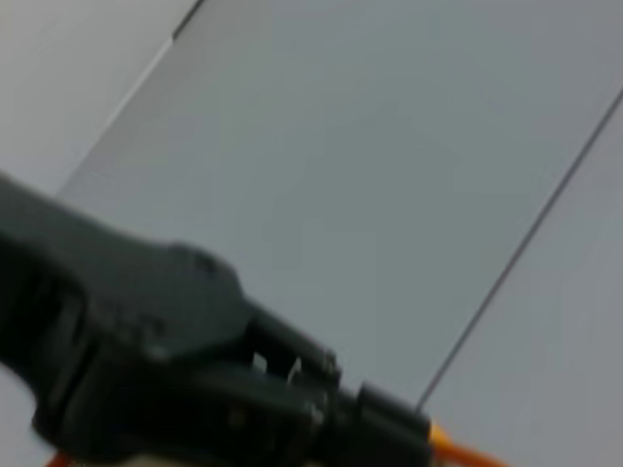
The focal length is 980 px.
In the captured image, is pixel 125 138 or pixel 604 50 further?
pixel 125 138

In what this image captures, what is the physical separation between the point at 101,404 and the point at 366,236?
473 mm

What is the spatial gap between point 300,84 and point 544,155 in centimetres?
21.4

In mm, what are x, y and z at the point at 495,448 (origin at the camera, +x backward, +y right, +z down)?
(-513, 97, 113)

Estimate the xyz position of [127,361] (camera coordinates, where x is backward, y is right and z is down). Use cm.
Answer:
(-15.8, -3.0, 2.0)

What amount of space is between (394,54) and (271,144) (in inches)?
4.32

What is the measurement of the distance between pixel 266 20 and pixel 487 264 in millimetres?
321

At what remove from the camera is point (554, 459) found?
1.626 feet

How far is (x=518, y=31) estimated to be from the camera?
0.65m

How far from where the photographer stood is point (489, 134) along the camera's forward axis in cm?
62.0

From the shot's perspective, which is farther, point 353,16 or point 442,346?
point 353,16

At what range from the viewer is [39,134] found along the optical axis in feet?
2.58

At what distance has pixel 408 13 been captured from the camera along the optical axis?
0.71 metres

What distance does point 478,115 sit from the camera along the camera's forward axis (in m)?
0.63

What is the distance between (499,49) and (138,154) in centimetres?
30.0

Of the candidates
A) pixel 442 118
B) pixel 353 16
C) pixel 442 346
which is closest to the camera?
pixel 442 346

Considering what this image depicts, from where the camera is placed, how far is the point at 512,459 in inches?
19.94

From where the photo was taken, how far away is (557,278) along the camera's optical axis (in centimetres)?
54.6

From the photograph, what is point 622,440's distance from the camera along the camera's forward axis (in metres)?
0.48

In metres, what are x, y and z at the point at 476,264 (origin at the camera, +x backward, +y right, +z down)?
(-0.576, 0.098, 0.018)

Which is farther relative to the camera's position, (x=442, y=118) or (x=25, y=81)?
(x=25, y=81)

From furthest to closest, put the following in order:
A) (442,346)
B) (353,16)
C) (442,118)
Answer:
(353,16)
(442,118)
(442,346)

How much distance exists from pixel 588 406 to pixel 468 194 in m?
0.16
